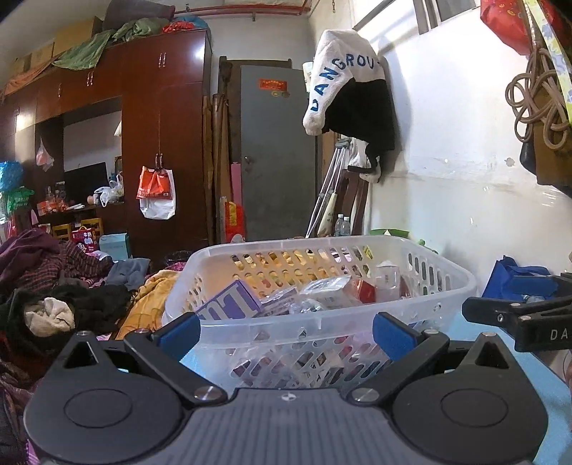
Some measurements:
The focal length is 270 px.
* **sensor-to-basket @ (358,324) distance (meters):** 0.2
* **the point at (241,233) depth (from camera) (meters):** 2.5
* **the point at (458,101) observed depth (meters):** 0.7
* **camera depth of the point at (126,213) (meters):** 2.1
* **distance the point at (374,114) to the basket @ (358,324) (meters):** 1.3
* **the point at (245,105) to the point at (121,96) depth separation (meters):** 0.5
